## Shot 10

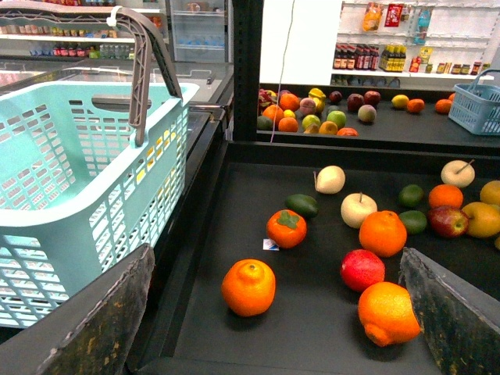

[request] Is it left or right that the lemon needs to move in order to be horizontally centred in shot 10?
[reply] left
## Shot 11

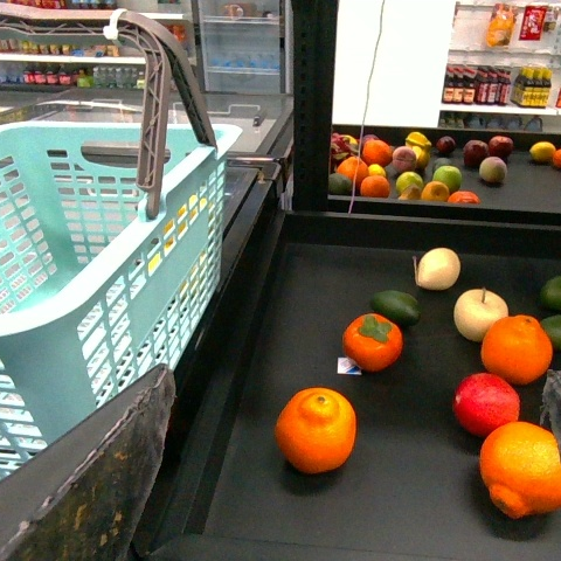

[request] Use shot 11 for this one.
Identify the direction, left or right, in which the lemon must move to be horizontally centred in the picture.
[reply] left
